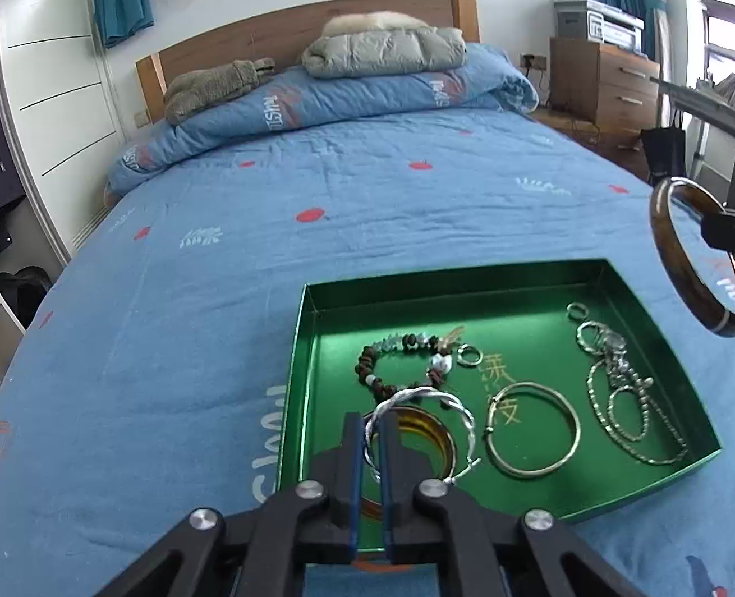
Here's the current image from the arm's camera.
Distance of the point at <302, 119> from camera < 51 in? Yes or no? Yes
For this image, determine the depth of the point at <464, 269>. Answer in a sentence. The z-distance from the camera to the point at <464, 269> is 11.6 in.
I need to know which of the point at <554, 62> and the point at <145, 520> is farther from the camera. Answer in a sentence. Comparing the point at <554, 62> with the point at <145, 520>, the object at greater depth is the point at <554, 62>.
From the camera, how far is the point at <380, 307>? Answer in a sentence. From the viewpoint of this photo, the point at <380, 307> is 12.3 in away.
